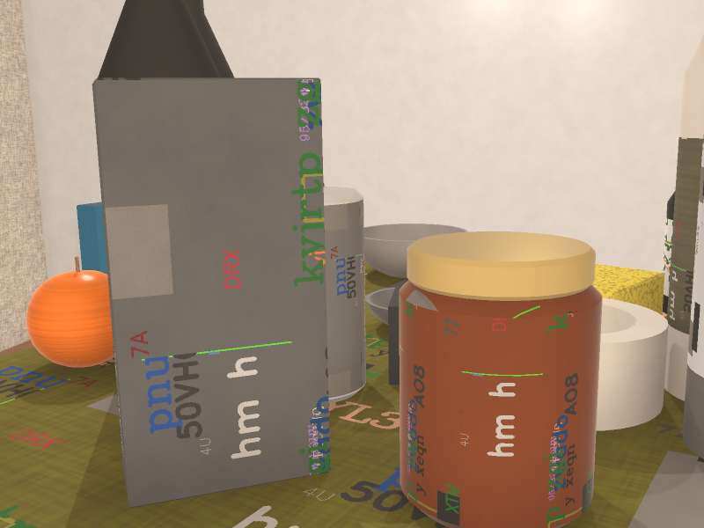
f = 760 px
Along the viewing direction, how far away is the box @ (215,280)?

32.6 cm.

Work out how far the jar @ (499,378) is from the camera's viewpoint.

28.4 cm.

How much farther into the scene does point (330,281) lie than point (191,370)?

10.0 cm.

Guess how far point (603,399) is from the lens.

40.0 cm.

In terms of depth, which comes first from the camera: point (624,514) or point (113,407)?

Point (624,514).

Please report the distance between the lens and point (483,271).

28.1 cm.

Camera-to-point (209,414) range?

33.5 cm.

